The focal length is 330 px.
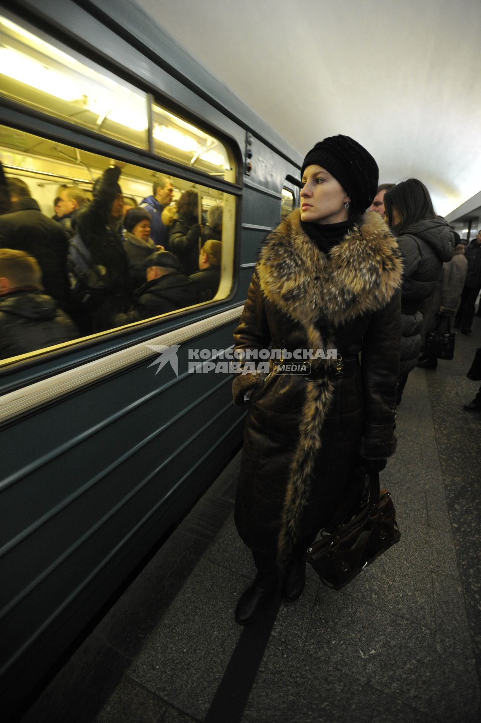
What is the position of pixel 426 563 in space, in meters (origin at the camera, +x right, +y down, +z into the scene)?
(1.05, 1.14, 1.87)

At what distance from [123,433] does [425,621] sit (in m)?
1.68

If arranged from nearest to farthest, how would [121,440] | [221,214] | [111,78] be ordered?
[111,78]
[121,440]
[221,214]

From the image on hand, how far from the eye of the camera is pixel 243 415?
9.34 feet

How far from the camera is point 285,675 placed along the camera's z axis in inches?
54.7

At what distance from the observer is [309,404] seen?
46.9 inches

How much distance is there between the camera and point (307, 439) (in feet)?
4.02

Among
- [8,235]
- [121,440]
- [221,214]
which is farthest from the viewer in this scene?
[221,214]

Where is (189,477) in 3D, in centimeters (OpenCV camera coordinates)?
(-33, 75, 215)

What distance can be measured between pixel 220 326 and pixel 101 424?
1097mm

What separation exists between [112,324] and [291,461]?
3.08ft

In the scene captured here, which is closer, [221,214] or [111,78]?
[111,78]

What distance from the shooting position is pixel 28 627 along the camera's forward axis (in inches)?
47.0

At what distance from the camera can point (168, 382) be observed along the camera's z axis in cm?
181

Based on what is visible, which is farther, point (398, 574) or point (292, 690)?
point (398, 574)

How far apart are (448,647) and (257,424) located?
1.35 meters

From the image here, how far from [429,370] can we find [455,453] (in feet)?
7.09

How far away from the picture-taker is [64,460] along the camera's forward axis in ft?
4.09

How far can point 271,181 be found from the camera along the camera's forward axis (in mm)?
2682

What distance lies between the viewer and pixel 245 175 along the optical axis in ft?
7.34

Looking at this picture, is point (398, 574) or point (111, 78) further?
point (398, 574)

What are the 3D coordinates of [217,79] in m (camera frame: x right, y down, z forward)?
(-0.13, -1.52, 1.79)

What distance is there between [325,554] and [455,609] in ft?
2.84
